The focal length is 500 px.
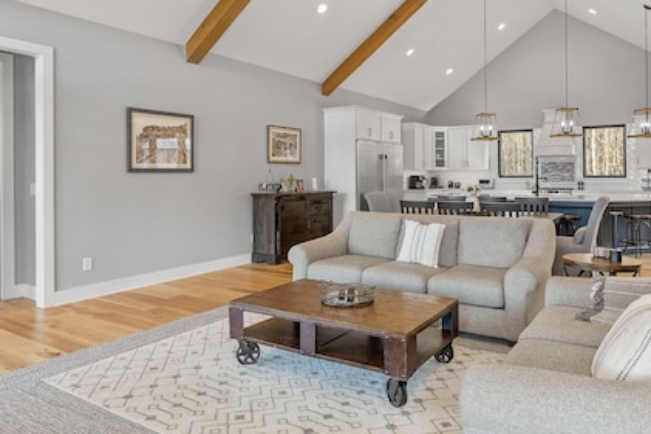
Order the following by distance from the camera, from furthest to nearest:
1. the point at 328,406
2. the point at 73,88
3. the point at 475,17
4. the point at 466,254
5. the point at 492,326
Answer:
the point at 475,17, the point at 73,88, the point at 466,254, the point at 492,326, the point at 328,406

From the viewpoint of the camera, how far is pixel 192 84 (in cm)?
597

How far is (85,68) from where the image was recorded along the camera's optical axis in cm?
498

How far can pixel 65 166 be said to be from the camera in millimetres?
4912

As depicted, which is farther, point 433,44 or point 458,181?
point 458,181

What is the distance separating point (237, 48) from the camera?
633cm

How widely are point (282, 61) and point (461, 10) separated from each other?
3265mm

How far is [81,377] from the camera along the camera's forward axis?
317 centimetres

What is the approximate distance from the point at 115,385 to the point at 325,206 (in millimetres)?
4785

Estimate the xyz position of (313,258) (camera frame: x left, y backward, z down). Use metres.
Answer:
(0.09, -4.32, 0.34)

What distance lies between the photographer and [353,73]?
8.14 metres

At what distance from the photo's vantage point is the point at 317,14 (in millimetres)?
6400

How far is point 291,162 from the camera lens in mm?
7494

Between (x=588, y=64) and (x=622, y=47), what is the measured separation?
636 millimetres

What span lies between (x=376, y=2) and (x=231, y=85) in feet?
7.61

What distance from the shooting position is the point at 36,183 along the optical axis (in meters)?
4.92

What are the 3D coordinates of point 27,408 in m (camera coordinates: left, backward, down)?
(1.51, -2.80, 0.97)

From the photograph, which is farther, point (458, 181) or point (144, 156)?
point (458, 181)

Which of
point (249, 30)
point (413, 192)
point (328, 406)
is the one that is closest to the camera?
point (328, 406)

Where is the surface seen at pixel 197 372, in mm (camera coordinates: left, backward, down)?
(755, -3184, 927)

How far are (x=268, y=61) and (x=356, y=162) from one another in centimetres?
205

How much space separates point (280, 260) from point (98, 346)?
3.14 m

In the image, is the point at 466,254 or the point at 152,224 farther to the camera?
the point at 152,224
